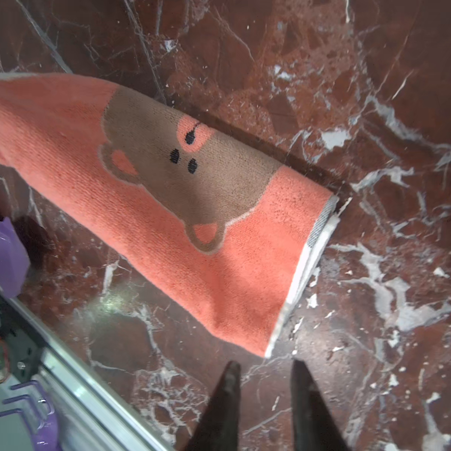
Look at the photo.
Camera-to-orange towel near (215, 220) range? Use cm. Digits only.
21.6
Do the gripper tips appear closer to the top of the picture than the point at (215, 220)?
no
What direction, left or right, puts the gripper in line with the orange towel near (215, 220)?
left
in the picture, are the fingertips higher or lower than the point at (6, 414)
higher
